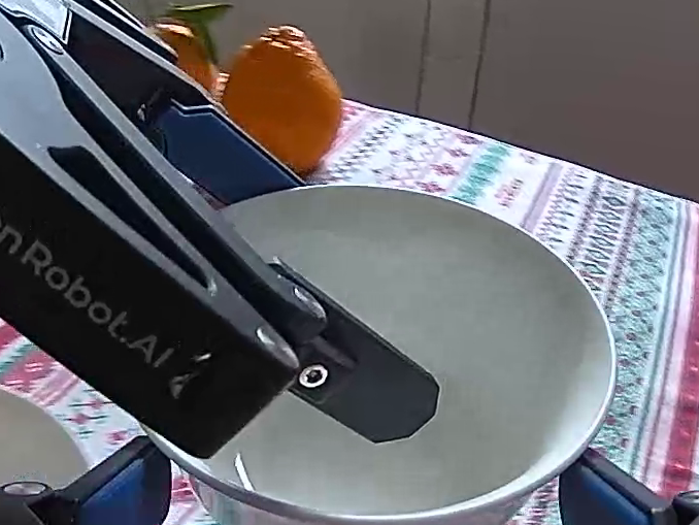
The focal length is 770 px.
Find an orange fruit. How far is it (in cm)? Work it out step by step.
Pixel: (280, 90)
Edge pixels: (239, 51), (335, 135)
Apparent span = sqrt((335 - 239)**2 + (135 - 51)**2) = 128 px
Physical span ~ 8.1 cm
Depth = focal length * physical span / apparent span = 770 * 8.1 / 128 = 48.7 cm
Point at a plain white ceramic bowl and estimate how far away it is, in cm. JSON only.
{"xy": [464, 290], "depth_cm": 19.0}
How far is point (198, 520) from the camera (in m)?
0.28
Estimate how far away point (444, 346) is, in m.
0.19
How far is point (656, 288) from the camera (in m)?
0.43
